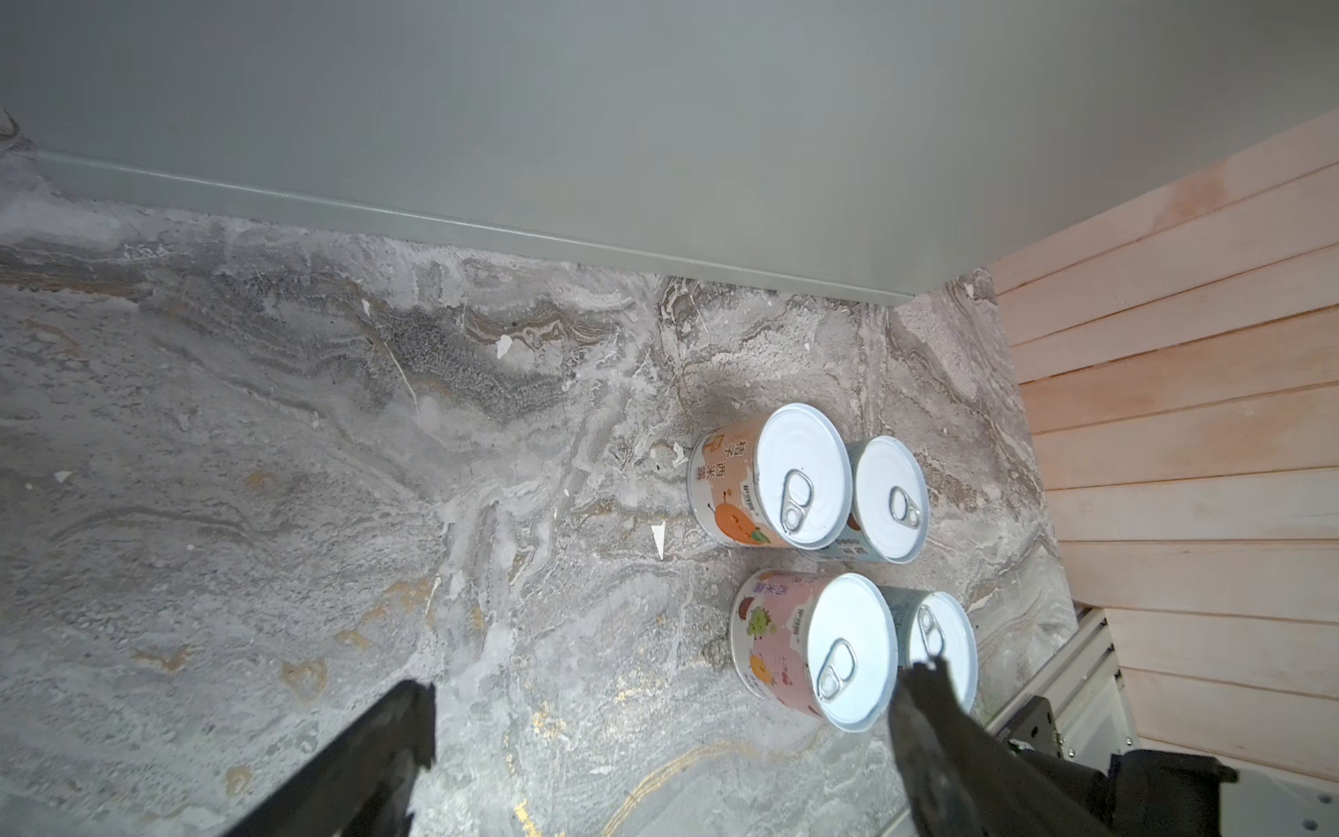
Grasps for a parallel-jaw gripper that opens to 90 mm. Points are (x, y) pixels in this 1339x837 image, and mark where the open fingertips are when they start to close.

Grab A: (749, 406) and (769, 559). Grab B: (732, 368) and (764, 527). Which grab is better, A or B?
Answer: A

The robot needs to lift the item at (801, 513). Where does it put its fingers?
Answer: [[752, 402], [778, 561]]

